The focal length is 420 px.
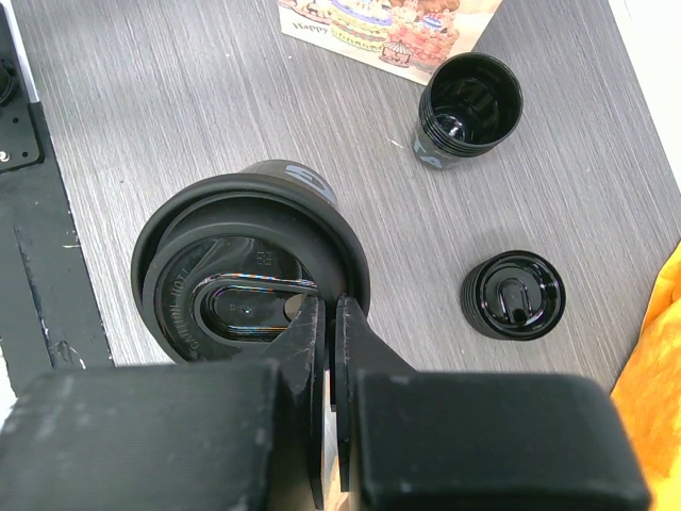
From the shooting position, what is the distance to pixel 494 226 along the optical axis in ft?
1.625

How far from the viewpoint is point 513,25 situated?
0.518 metres

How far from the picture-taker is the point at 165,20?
19.11 inches

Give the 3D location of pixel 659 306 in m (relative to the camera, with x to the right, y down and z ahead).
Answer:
(0.380, 0.061, 0.494)

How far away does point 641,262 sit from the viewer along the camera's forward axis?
0.505 metres

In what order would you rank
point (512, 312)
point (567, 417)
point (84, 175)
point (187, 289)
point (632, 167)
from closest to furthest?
1. point (567, 417)
2. point (187, 289)
3. point (512, 312)
4. point (84, 175)
5. point (632, 167)

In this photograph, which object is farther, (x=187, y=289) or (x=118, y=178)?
(x=118, y=178)

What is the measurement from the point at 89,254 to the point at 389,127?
37.1cm

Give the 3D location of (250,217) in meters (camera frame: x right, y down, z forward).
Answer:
(-0.029, -0.012, 0.132)

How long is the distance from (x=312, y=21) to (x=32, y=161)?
13.57 inches

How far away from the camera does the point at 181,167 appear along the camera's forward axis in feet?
1.553

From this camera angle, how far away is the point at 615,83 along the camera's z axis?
0.523 metres

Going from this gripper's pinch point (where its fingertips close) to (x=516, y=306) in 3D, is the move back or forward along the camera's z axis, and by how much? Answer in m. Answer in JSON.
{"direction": "forward", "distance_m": 0.276}

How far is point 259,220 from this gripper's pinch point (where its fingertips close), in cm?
4.1

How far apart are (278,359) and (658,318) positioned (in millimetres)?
539

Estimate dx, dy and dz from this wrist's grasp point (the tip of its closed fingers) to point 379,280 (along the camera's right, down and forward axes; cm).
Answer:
(4.5, 1.1, 33.1)

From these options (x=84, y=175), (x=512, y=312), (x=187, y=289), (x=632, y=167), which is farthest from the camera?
(x=632, y=167)

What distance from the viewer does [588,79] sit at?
20.49 inches

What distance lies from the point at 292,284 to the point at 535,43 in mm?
536

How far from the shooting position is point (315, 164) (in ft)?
1.591

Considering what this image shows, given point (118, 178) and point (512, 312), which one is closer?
point (512, 312)

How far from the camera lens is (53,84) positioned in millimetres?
470

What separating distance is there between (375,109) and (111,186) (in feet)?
1.037

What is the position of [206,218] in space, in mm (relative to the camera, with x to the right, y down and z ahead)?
(-43, -12, 133)

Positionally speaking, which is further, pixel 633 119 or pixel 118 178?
pixel 633 119

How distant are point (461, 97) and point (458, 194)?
111 millimetres

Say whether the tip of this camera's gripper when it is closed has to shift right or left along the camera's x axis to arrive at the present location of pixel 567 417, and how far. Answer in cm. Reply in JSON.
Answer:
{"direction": "right", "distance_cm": 2.0}
